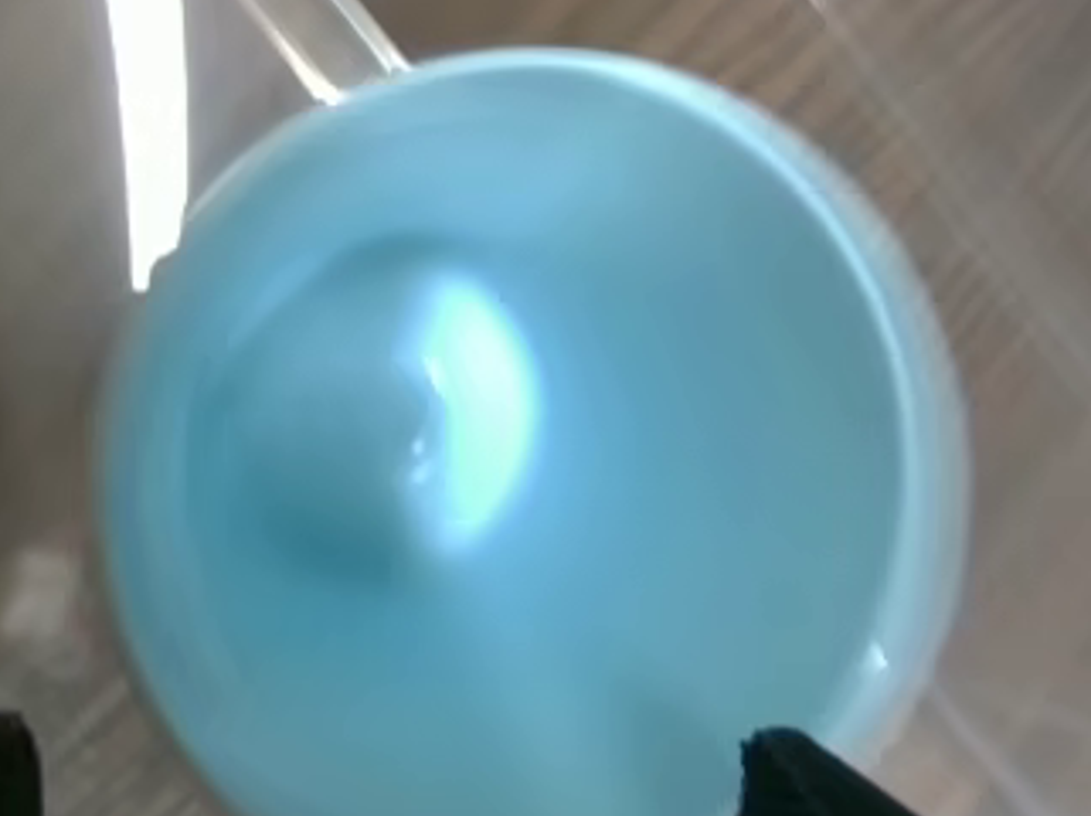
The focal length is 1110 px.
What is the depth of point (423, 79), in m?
0.17
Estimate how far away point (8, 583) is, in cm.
17.9
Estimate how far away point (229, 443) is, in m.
0.18
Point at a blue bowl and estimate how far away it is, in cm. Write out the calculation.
Position in the image: (538, 419)
Endpoints: (143, 671), (904, 264)
Size in pixels = sqrt((904 - 143)**2 + (671 - 264)**2) = 863 px
Physical size ~ 15.2 cm
Distance = focal length * physical size / size in pixels = 1110 * 15.2 / 863 = 19.6 cm
